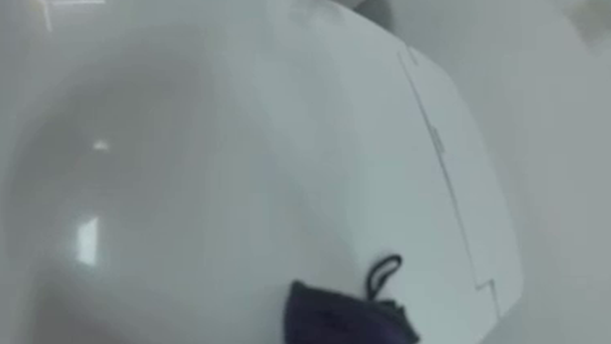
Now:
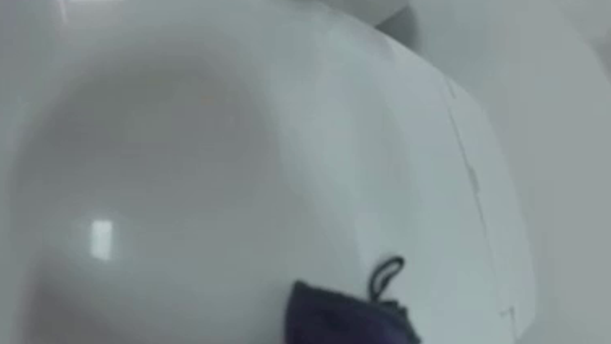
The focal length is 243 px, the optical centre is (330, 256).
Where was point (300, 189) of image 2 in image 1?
[199, 125]
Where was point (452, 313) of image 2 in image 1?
[408, 278]
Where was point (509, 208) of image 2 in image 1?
[485, 177]
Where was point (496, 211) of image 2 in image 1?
[467, 177]
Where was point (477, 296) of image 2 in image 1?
[443, 261]
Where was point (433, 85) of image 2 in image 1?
[389, 48]
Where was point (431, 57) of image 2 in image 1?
[406, 41]
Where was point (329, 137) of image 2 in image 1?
[244, 79]
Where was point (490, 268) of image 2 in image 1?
[460, 234]
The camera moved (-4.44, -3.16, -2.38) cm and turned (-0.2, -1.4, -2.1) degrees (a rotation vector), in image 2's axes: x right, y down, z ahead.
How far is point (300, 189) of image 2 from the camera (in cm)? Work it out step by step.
Match in image 1: (199, 125)
Lens distortion: too large to triangulate
Depth by eye: about 13.1 cm
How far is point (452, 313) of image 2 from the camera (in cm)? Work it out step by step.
Match in image 1: (408, 278)
Lens distortion: too large to triangulate
Depth by eye: about 19.1 cm
